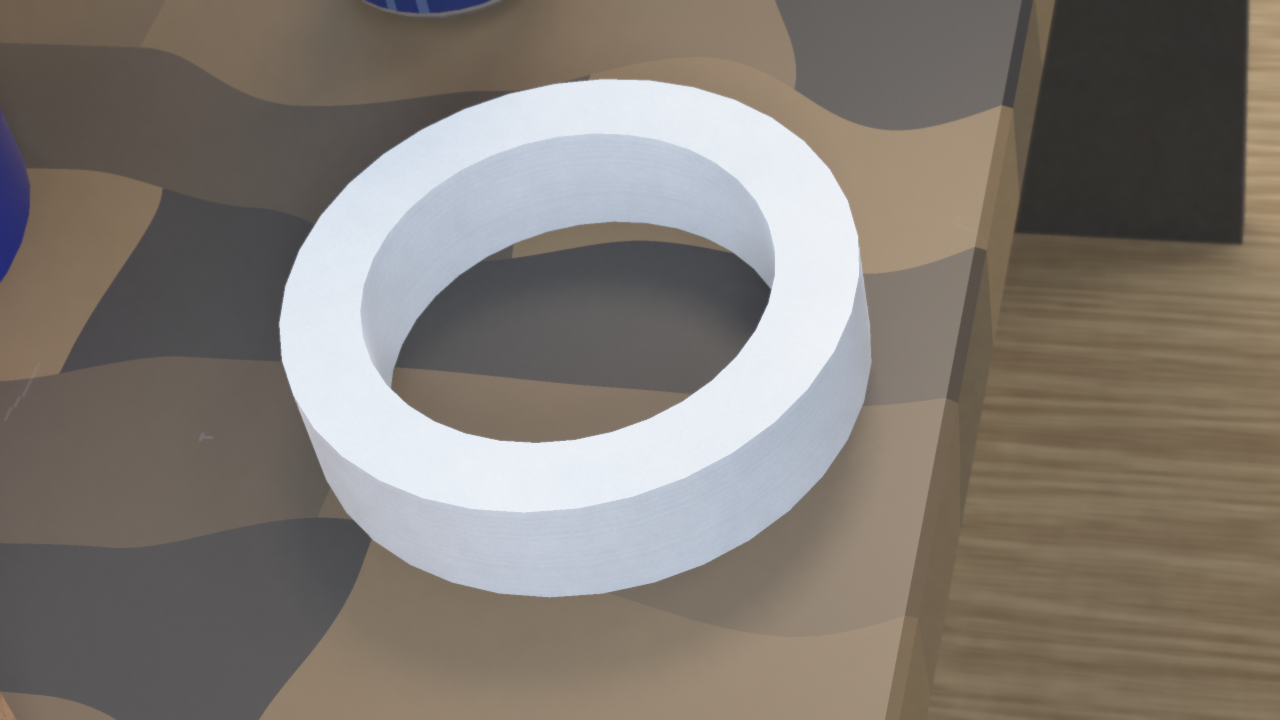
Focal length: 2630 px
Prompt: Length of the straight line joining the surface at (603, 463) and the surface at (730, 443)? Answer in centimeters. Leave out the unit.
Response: 2.2

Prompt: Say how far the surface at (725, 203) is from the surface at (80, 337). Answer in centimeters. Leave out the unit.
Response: 13.1

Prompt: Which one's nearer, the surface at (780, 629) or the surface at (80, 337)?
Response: surface at (780, 629)

